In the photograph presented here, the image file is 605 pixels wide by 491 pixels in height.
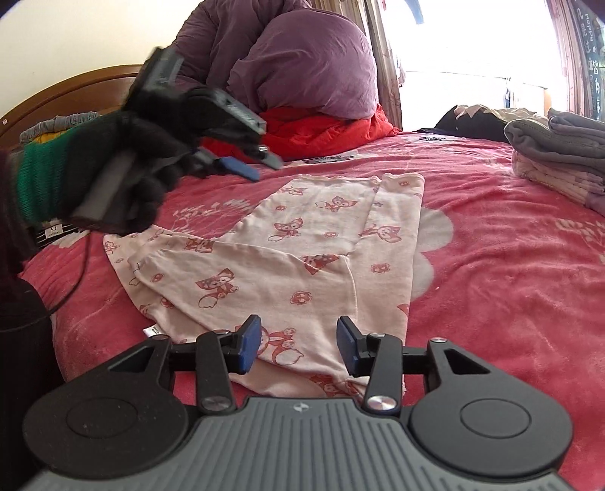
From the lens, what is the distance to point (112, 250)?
364 mm

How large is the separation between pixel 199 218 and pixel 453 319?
37.3 cm

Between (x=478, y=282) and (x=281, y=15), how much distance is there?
83.0 cm

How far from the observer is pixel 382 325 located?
0.613 feet

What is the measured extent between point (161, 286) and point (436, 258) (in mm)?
266

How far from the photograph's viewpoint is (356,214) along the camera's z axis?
0.34 m

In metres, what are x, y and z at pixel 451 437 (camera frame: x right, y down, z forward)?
(0.031, 0.037, 0.042)

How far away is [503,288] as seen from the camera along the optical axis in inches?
7.39

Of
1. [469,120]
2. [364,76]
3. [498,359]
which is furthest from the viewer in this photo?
[469,120]

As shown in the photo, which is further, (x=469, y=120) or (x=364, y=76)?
(x=469, y=120)

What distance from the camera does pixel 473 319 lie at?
17.2 cm

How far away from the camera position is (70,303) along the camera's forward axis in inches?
9.79

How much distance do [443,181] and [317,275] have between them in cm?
30.0

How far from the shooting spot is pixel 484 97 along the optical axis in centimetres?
237.5

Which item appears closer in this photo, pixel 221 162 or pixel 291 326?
pixel 291 326

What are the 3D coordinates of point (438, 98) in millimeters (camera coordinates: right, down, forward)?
(1661, -1863, 2674)

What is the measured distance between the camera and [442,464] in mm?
37

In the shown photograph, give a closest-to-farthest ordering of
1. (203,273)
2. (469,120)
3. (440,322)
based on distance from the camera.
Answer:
(440,322) → (203,273) → (469,120)

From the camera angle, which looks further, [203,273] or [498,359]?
[203,273]

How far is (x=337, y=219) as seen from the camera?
1.108ft

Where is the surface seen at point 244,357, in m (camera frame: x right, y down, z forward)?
(-0.020, 0.037, 0.096)

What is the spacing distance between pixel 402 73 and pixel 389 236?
3198 mm

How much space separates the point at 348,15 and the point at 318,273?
91.56 inches
